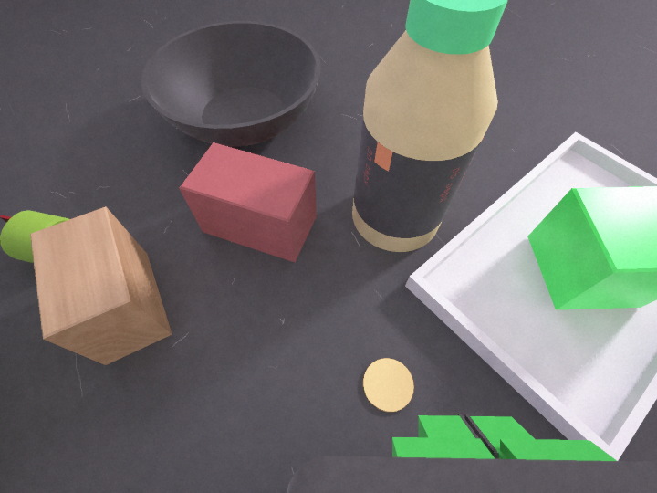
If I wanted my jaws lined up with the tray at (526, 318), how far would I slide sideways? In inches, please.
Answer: Maybe 2.1 inches to the right.
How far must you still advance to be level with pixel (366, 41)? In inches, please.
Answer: Approx. 7.6 inches.
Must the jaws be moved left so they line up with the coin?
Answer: Yes.
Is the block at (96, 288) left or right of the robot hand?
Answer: The answer is left.
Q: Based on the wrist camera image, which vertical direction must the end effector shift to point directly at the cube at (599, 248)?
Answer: Up, in the camera frame.
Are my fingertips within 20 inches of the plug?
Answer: Yes.
